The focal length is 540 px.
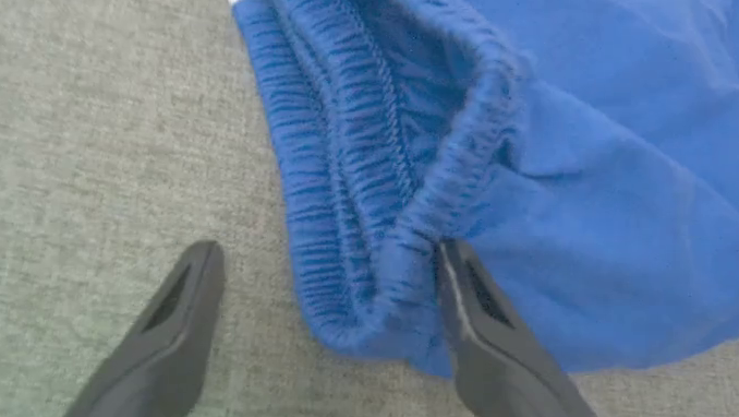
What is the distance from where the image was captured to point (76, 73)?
0.110 meters

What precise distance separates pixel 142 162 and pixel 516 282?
3.11 inches

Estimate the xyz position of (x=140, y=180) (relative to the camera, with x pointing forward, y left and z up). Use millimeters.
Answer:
(107, 46, 5)

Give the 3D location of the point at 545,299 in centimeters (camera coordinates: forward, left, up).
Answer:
(11.2, -3.5, -1.8)

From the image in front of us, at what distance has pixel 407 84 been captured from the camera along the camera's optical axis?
11.3 centimetres

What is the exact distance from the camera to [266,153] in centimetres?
11.9

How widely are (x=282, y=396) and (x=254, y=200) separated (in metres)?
0.039

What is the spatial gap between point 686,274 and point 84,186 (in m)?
0.123

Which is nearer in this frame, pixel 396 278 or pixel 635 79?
pixel 396 278

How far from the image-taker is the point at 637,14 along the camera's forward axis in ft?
0.436

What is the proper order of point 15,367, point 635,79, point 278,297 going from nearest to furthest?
point 15,367 → point 278,297 → point 635,79

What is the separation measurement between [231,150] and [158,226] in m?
0.023

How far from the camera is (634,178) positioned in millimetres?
112

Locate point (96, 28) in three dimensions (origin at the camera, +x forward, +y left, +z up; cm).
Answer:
(11.5, 6.1, 4.0)

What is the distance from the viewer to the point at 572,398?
2.88 inches

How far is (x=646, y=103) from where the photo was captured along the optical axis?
0.133m

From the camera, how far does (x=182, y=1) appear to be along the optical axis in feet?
0.416

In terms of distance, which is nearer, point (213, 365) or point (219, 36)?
point (213, 365)

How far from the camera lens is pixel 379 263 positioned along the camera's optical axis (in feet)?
0.333

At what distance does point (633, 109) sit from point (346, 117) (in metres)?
0.074

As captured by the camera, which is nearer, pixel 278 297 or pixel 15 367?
pixel 15 367

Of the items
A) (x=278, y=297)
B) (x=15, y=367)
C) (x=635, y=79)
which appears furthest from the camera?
(x=635, y=79)
